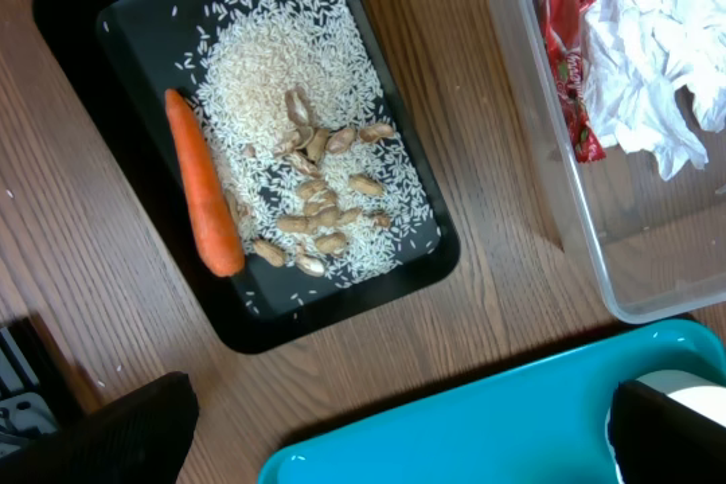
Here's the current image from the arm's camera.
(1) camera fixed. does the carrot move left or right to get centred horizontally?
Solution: Right.
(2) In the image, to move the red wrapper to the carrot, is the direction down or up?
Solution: Down.
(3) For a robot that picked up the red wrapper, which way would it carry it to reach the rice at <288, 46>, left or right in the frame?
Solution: Left.
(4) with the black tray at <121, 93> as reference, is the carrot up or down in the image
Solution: Down.
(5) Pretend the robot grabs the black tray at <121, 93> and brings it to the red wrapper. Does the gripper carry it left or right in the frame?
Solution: Right.
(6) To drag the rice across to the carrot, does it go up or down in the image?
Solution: Down.
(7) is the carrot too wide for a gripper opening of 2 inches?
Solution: No.
